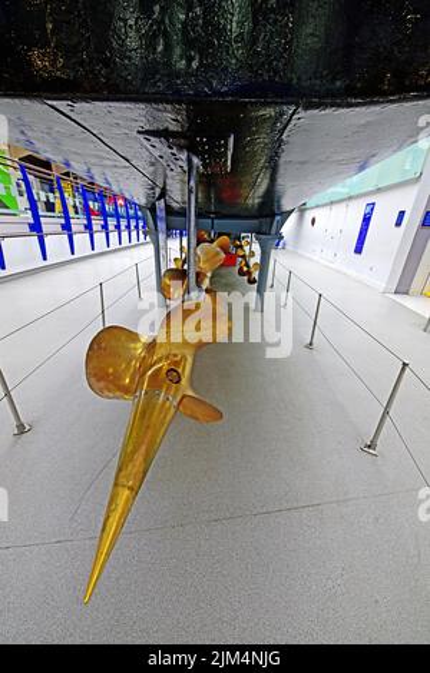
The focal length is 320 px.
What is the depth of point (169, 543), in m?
1.079
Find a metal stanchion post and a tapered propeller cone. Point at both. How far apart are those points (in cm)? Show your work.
Metal stanchion post: pixel (386, 413), depth ≈ 144.1 cm
Tapered propeller cone: pixel (131, 473), depth ≈ 80.9 cm
Difference in the image plane ≈ 98.7 cm
Depth difference = 144.1 - 80.9 = 63.2 cm
Straight-line distance = √(difference in the image plane² + depth difference²) = √(98.7² + 63.2²) = 117.2 cm
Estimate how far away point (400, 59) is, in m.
0.526
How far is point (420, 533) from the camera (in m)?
1.146
